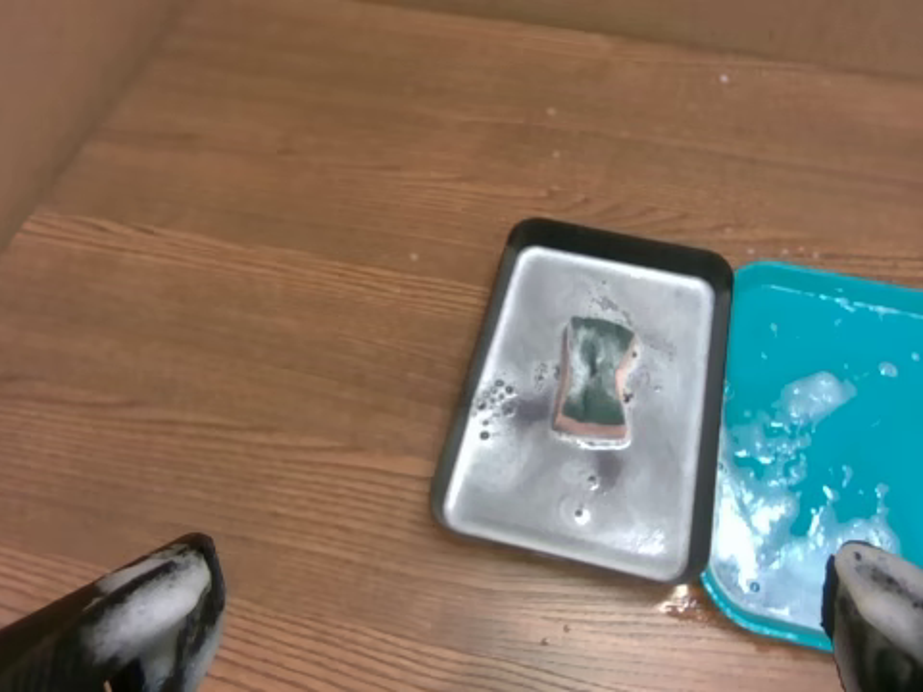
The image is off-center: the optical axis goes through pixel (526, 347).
Question: Measured from the camera, what are the coordinates of the sponge along x right, y down, z forward? Please use cm.
Answer: [5.9, -0.1, 47.9]

